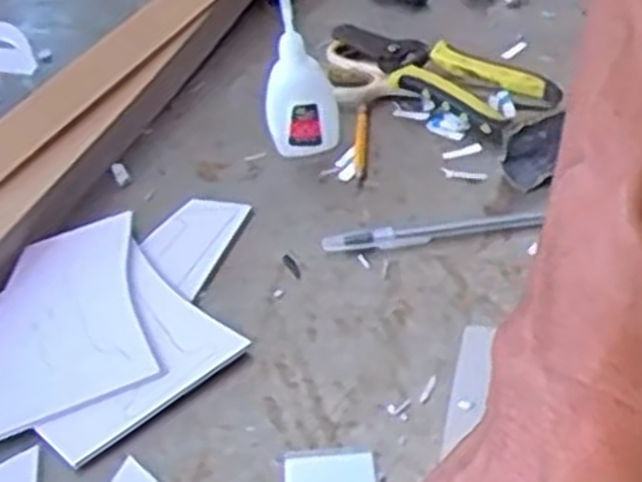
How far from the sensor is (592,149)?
278 mm

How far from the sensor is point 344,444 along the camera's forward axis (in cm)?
45.0

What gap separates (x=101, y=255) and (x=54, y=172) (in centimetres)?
7.3

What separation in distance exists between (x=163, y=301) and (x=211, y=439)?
97 millimetres

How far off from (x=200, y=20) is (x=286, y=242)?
0.779 feet

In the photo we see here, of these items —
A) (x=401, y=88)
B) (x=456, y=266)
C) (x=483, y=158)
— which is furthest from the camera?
(x=401, y=88)

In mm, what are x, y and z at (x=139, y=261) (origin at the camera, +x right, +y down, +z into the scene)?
(-102, 11, 560)

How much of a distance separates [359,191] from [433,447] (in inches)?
7.95

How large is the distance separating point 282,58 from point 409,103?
11.3cm

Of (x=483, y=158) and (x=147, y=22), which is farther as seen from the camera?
(x=147, y=22)

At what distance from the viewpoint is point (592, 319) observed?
0.835 ft

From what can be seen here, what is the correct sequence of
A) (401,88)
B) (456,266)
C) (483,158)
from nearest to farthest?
(456,266)
(483,158)
(401,88)

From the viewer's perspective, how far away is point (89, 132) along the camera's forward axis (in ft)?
2.069

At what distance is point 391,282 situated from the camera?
1.735 feet

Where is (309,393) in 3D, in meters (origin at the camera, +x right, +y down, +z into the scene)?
(-0.005, 0.074, 0.476)

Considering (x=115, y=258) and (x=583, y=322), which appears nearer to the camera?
(x=583, y=322)

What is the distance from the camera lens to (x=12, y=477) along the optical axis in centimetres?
45.8

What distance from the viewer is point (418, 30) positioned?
30.20 inches

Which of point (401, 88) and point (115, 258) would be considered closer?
point (115, 258)

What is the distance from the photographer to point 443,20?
2.511ft

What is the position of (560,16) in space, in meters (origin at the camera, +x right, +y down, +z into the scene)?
(0.184, -0.172, 0.733)

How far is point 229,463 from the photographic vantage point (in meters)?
0.450

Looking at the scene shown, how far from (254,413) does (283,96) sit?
220 millimetres
